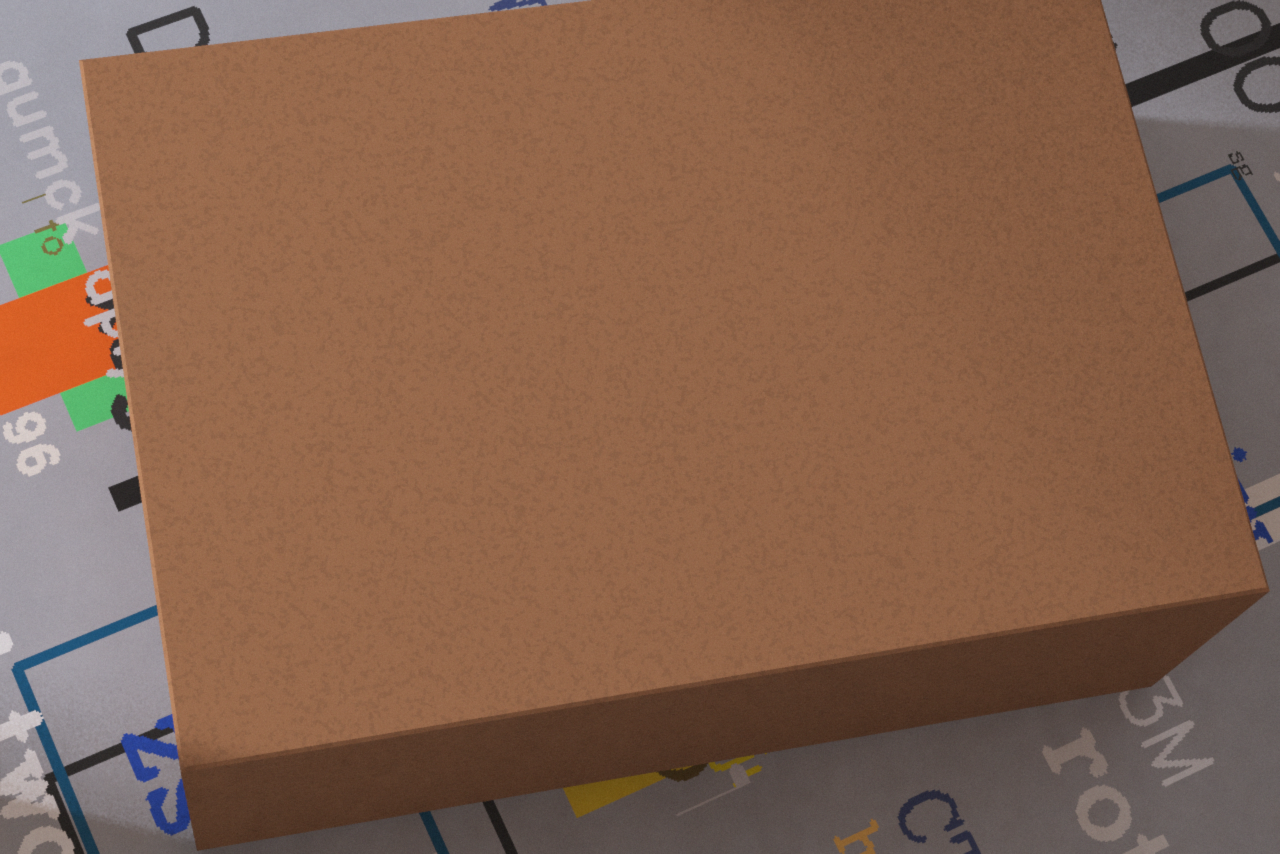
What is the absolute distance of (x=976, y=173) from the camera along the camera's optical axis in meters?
0.58

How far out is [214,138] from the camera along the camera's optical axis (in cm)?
56.1

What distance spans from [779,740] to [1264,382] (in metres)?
0.17

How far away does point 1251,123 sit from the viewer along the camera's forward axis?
692 millimetres

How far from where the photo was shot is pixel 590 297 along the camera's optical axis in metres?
0.56

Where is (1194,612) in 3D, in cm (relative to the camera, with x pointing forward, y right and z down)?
(56.1, 12.0, 4.0)

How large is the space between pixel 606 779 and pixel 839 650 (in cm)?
9.3

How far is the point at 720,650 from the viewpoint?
21.08 inches

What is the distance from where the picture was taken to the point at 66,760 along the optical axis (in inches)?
23.47

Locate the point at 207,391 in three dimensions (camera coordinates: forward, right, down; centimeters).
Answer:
(54.1, -9.1, -0.7)

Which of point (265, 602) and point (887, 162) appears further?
point (887, 162)

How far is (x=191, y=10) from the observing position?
0.67m

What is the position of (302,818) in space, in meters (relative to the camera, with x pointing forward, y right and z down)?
(0.581, -0.076, 0.088)

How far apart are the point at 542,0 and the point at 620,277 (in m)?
0.14

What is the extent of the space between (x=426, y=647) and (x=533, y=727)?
0.03 meters

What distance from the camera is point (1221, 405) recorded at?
2.175 ft

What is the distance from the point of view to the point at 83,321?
633 millimetres

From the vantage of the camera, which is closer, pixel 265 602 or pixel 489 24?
pixel 265 602

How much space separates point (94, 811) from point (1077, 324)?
9.81 inches

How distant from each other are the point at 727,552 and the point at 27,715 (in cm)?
17.5
